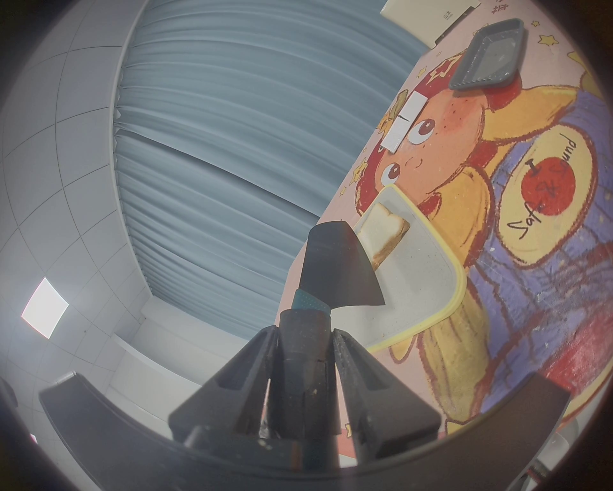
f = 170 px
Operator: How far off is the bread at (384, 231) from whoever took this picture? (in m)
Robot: 0.168m
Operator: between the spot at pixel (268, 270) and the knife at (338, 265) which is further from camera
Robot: The spot at pixel (268, 270)
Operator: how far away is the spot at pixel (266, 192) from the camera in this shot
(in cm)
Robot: 108.8cm
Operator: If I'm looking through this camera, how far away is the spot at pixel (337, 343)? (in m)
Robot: 0.071m
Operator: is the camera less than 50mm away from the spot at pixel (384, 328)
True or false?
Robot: False
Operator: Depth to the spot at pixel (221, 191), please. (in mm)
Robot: 1113mm
